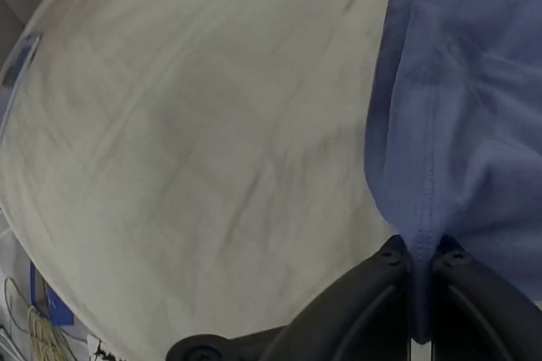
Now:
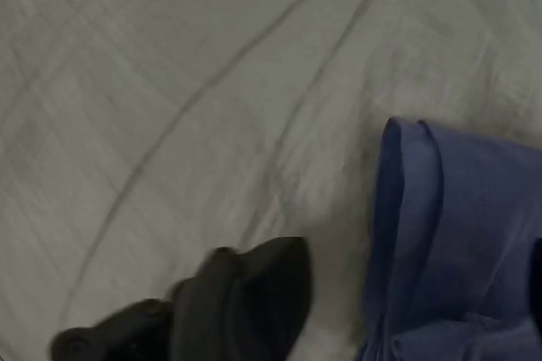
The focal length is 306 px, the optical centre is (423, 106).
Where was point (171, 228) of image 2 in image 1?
[203, 198]
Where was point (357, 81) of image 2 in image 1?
[335, 81]
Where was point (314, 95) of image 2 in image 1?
[301, 97]
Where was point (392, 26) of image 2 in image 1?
[365, 34]
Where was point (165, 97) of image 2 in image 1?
[202, 116]
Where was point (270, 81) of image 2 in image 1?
[270, 93]
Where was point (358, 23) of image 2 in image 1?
[336, 39]
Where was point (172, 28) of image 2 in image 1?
[205, 72]
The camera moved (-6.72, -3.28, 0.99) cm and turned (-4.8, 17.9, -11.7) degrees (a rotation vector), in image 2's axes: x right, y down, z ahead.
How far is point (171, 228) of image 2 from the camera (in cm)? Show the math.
Same point in image 1: (203, 198)
Lens distortion: too large to triangulate
Depth by eye ≈ 8.0 cm
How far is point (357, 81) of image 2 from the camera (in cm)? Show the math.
Same point in image 1: (335, 81)
Lens distortion: small
Corrected for the turn = (335, 81) rotated by (4.8, -17.9, 11.7) degrees = (227, 18)
Disparity in x = 227 - 357 = -130 px
Pixels from centre = 227 - 423 = -196 px
Depth = (focal length * move right - pixels from centre * move ahead) / disparity = (306 * (-6.72) - (-196) * 0.99) / (-130) = (-2056.32 - (-194.04)) / (-130) = -1862.28 / (-130) = 14.3 cm
